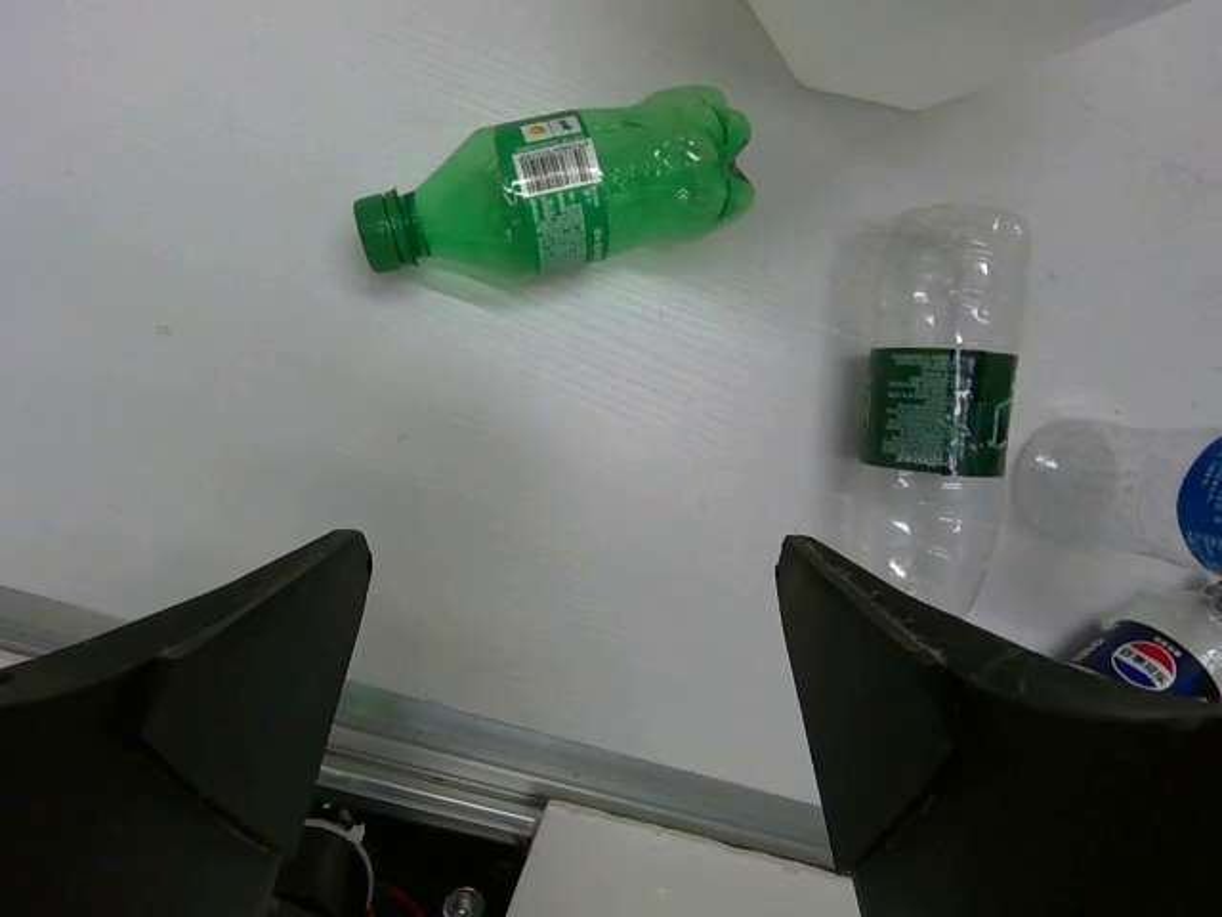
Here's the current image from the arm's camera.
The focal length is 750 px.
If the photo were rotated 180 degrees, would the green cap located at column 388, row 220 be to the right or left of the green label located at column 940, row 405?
Right
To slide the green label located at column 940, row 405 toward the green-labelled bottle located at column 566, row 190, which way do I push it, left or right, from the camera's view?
Left
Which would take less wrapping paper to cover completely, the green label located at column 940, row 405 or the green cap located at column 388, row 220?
The green cap
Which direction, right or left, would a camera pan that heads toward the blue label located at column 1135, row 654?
Right
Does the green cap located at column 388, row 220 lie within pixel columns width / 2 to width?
No
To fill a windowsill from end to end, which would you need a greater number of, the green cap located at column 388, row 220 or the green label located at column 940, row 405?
The green cap
